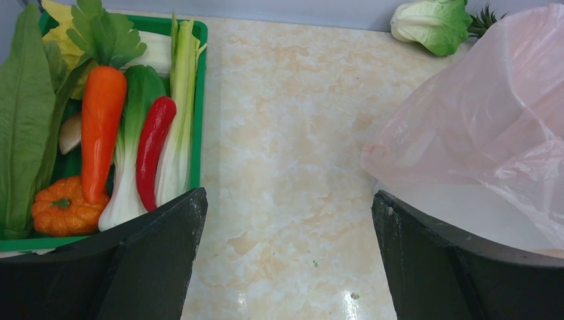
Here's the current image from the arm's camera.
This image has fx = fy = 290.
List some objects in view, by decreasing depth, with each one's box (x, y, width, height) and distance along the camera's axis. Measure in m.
1. pineapple: [468, 3, 39, 36], 0.653 m
2. green cabbage: [390, 0, 82, 57], 0.599 m
3. green tray: [0, 12, 208, 240], 0.386 m
4. green bok choy: [98, 65, 68, 166], 0.385 m
5. red chili pepper: [136, 96, 41, 115], 0.365 m
6. brown mushroom: [59, 113, 23, 42], 0.360 m
7. orange carrot: [81, 65, 46, 139], 0.351 m
8. orange pumpkin: [31, 175, 79, 62], 0.326 m
9. green leafy lettuce: [0, 3, 90, 236], 0.325 m
10. pink plastic bag: [361, 4, 203, 245], 0.218 m

